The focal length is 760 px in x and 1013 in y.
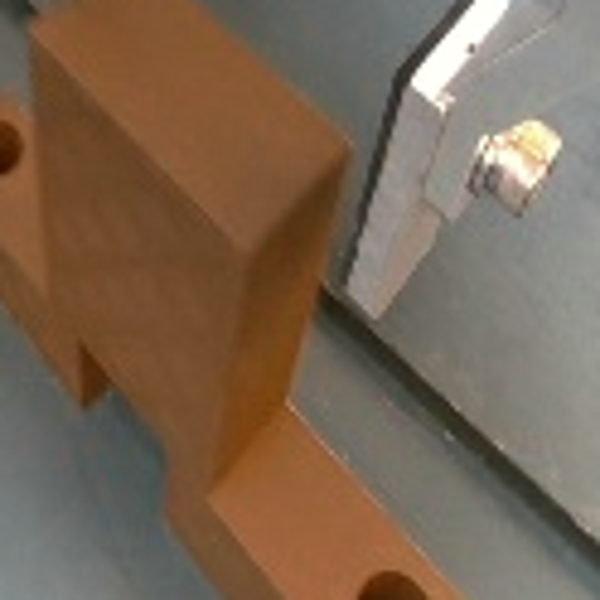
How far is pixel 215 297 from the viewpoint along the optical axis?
0.457 feet

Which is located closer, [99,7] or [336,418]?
[99,7]

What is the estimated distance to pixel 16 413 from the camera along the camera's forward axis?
0.21 m

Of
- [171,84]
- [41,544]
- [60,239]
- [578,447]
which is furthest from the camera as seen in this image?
[578,447]

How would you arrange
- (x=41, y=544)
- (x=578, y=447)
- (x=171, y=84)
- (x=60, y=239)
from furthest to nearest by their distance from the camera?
1. (x=578, y=447)
2. (x=41, y=544)
3. (x=60, y=239)
4. (x=171, y=84)

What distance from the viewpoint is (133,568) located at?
0.658 feet

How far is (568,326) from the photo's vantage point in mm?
226

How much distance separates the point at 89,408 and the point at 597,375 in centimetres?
14.1

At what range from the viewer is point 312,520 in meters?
0.18

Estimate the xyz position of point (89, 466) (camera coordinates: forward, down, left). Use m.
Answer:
(0.211, 0.036, 0.060)

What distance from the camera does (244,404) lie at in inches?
6.64

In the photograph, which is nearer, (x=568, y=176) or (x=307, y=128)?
(x=307, y=128)

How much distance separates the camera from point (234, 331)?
141 millimetres

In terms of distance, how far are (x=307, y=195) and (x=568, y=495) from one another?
0.412 ft

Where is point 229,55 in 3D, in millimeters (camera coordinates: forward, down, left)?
(147, -36, 14)

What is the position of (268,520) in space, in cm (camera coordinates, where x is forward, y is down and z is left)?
(18.3, 3.9, 0.8)

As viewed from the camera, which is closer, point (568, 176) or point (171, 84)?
point (171, 84)

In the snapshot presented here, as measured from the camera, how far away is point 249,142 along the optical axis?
0.452 ft

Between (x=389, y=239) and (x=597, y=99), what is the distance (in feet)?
0.40

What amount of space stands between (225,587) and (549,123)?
13.2cm

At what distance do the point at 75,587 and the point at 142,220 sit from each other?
0.294ft

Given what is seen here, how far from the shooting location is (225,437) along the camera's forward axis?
6.64 inches

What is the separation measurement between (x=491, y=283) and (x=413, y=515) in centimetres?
5.5
